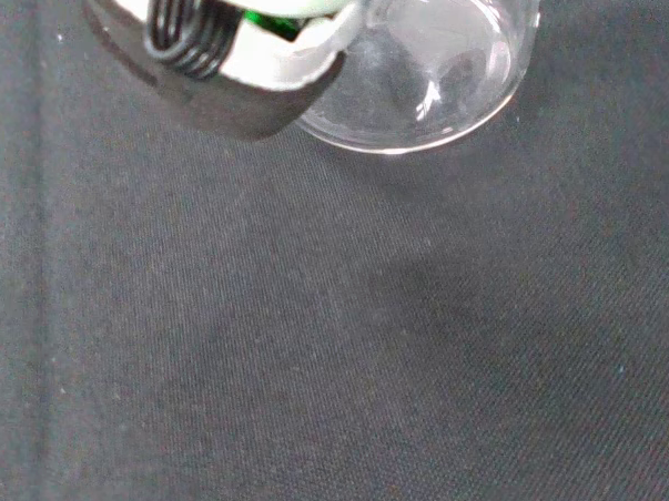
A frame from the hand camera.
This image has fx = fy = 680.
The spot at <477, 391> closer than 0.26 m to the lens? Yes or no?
yes
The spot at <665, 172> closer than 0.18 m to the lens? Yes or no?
yes
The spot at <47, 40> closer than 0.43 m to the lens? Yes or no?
yes
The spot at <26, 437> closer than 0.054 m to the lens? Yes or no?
no
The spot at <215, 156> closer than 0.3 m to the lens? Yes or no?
yes
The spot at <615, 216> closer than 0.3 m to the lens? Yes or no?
yes
